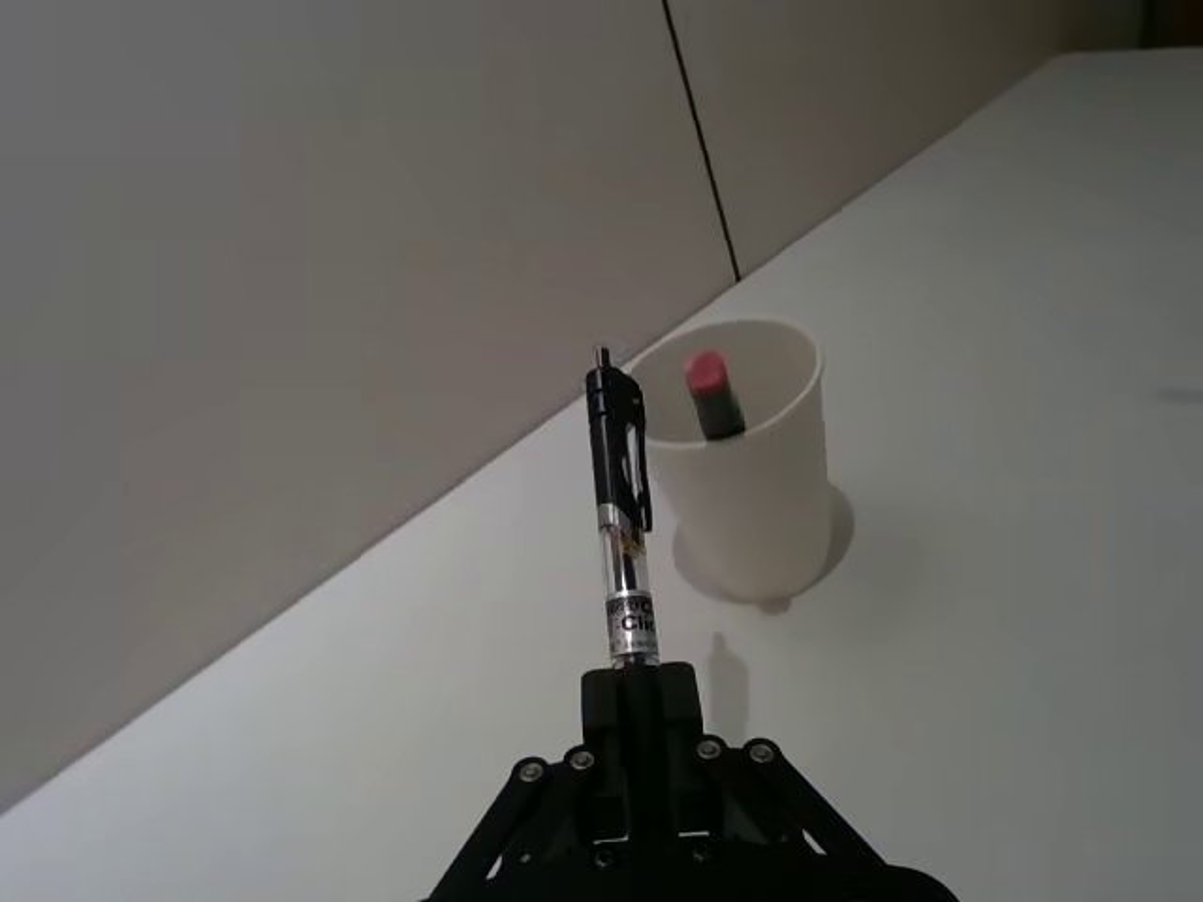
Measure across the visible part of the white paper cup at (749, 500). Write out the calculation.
Actual size ≈ 12.2 cm
Endpoints: (720, 323), (766, 599)
Size in pixels = sqrt((766 - 720)^2 + (599 - 323)^2) = 280 px
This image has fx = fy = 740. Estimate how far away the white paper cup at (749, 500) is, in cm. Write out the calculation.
Distance from the camera = focal length * actual size / size in pixels = 740 * 12.2 / 280 = 32.2 cm
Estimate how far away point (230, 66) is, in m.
0.35
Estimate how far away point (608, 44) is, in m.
0.45
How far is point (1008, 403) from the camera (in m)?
0.37
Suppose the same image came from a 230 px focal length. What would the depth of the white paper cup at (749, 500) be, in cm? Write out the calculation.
Distance from the camera = focal length * actual size / size in pixels = 230 * 12.2 / 280 = 10.0 cm
